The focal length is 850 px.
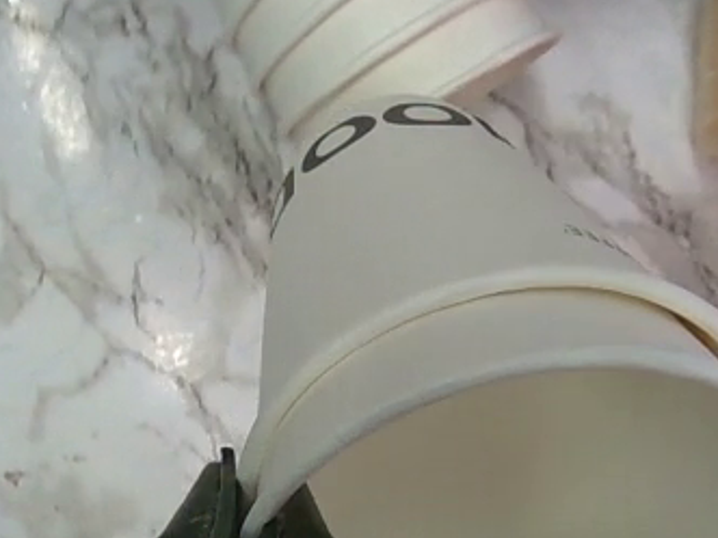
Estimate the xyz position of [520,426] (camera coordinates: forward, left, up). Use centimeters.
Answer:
(16.9, -3.2, -3.1)

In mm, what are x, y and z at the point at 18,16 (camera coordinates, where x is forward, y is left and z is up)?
(318, 127, 94)

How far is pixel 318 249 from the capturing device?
0.150m

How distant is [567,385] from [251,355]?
0.192 meters

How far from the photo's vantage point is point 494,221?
0.133 metres

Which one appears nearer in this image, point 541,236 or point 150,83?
point 541,236

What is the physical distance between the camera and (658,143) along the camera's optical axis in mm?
323

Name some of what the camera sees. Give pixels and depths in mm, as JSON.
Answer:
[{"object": "white paper cup", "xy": [546, 344], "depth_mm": 103}]

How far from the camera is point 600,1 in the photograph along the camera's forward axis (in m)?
0.315

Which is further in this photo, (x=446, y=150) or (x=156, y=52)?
(x=156, y=52)

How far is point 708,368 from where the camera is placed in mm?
105

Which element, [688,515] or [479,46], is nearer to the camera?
[688,515]

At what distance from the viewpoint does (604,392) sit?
0.160m

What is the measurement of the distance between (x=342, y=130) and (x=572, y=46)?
15.2 cm

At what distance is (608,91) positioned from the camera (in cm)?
32.0

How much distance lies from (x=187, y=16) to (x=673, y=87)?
177 mm

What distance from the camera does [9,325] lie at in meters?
0.338

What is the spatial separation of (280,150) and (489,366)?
234 millimetres
